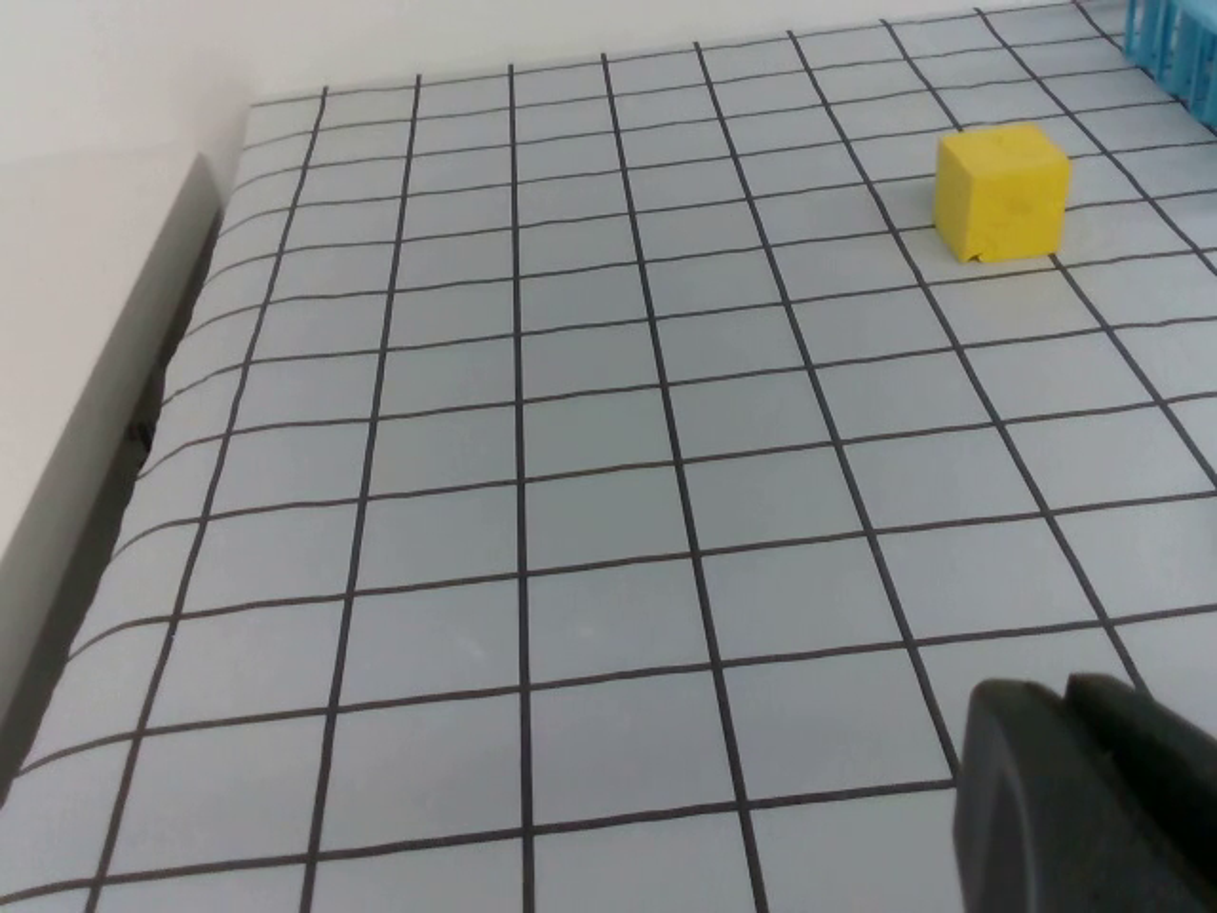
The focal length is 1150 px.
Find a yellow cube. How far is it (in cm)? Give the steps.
Pixel: (1004, 189)
Edge pixels: (1003, 126), (1003, 261)
Size in pixels = 261 - 126 = 135 px
True size ≈ 5.0 cm
Depth = focal length * true size / size in pixels = 1150 * 5.0 / 135 = 42.6 cm
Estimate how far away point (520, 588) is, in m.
0.335
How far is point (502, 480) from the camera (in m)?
0.373
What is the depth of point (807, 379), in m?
0.399
